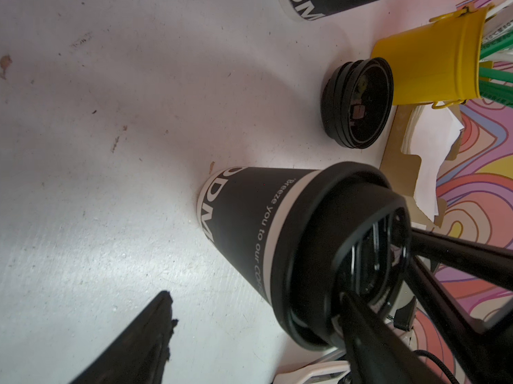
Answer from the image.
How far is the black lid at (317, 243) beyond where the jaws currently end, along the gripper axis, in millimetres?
Roughly 12 millimetres ahead of the tips.
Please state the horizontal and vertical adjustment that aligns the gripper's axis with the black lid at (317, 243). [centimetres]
Shift 2.6 centimetres right and 2.1 centimetres up.
